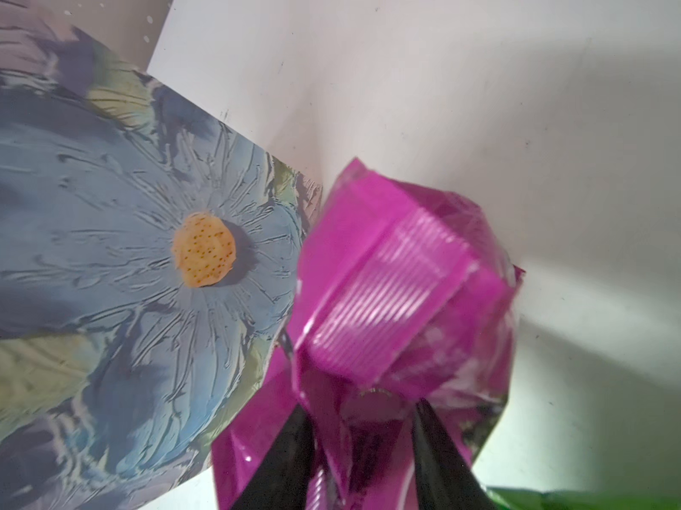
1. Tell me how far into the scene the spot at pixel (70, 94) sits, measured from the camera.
11.1 cm
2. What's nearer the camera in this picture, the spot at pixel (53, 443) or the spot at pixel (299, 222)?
the spot at pixel (53, 443)
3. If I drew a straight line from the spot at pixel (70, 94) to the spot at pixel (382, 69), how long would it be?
21.9 cm
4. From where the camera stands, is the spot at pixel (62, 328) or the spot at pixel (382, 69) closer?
the spot at pixel (62, 328)
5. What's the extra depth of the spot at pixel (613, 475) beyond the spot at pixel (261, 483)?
7.9 cm
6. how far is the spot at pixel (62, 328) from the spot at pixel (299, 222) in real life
14.1 cm
